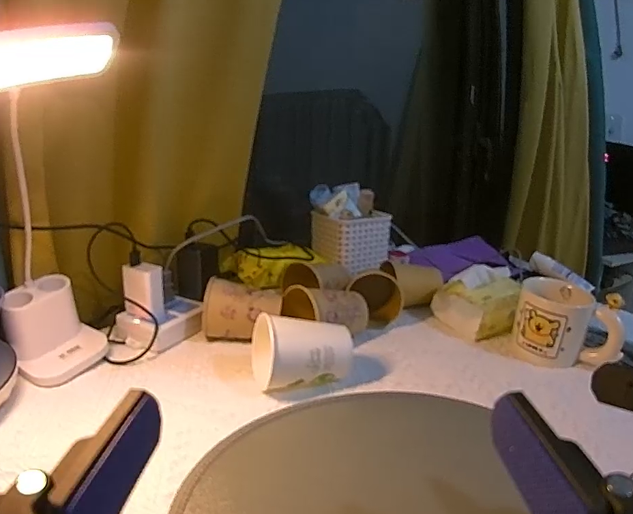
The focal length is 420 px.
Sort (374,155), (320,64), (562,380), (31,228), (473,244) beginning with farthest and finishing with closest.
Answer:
(374,155)
(320,64)
(473,244)
(562,380)
(31,228)

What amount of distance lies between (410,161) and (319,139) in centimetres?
40.7

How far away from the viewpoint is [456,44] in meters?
1.12

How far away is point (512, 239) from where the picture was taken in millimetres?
1164

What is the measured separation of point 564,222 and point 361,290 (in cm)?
91.8

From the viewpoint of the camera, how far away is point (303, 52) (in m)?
0.86

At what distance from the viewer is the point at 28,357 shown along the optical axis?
0.34 meters

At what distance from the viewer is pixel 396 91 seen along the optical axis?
3.788 ft

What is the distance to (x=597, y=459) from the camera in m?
0.27

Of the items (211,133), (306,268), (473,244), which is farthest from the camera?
(473,244)

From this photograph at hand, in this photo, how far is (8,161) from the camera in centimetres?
31.1

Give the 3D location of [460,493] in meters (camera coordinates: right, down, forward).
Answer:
(0.100, 0.164, 0.244)

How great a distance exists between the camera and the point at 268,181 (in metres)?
0.82

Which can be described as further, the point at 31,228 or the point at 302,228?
the point at 302,228

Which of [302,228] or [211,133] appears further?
[302,228]

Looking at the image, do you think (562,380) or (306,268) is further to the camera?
(306,268)

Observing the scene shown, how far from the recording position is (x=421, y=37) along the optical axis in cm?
118.5

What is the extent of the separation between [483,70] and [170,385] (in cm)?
119.2

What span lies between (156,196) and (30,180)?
161 millimetres

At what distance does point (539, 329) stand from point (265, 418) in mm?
317

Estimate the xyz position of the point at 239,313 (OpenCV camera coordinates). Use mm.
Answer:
(-84, 61, 446)

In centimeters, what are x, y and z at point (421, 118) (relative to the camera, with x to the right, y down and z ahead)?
(32.4, -43.4, 122.1)

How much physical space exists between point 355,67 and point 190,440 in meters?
0.98
